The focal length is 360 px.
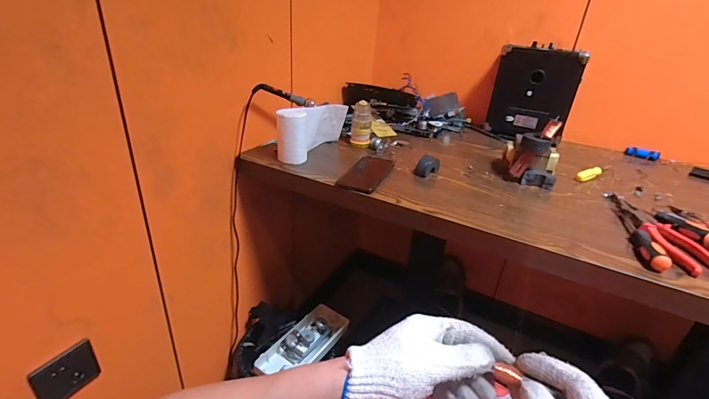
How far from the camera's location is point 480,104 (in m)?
1.093

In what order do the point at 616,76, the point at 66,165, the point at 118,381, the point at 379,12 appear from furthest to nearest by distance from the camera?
the point at 379,12 → the point at 616,76 → the point at 118,381 → the point at 66,165

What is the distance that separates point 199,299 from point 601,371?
1.114 meters

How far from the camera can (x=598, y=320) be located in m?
1.098

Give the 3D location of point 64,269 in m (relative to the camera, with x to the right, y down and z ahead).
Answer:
(-0.435, 0.104, 0.537)

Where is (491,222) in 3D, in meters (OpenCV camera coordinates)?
(0.229, 0.038, 0.597)

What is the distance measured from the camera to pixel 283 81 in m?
0.815

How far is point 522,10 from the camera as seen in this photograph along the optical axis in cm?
94.9

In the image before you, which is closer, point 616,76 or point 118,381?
point 118,381

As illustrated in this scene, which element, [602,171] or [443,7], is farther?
[443,7]

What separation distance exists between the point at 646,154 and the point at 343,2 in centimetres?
87.6

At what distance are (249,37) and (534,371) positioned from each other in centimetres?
70.1

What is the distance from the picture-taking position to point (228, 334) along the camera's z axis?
0.893 meters

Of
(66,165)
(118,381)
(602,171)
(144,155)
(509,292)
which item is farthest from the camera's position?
(509,292)

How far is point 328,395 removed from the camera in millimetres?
317

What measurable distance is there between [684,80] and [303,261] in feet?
3.621

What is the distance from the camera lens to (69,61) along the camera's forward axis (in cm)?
42.7

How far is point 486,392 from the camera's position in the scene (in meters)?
0.334

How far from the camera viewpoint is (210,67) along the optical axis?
64.2 centimetres

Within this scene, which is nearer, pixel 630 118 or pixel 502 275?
pixel 630 118

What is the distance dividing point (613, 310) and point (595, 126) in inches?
21.76

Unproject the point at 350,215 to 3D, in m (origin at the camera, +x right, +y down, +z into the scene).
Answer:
(-0.012, 0.054, 1.211)

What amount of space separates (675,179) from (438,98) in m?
0.608
